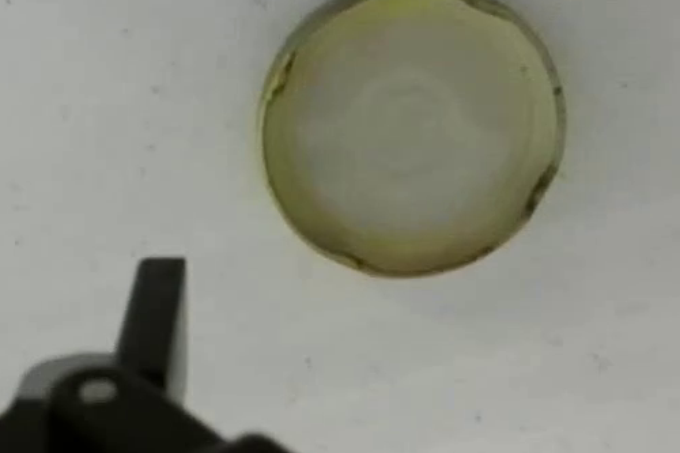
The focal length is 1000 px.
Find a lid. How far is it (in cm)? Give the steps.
Location: (412, 127)
Opposite edges: (257, 126), (565, 126)
Size in pixels = 565 − 257 = 308 px
Real size ≈ 6.9 cm
Distance = focal length × real size ÷ size in pixels = 1000 × 6.9 ÷ 308 = 22.4 cm
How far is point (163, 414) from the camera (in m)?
0.111
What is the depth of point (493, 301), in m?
0.239
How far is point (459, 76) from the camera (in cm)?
22.0
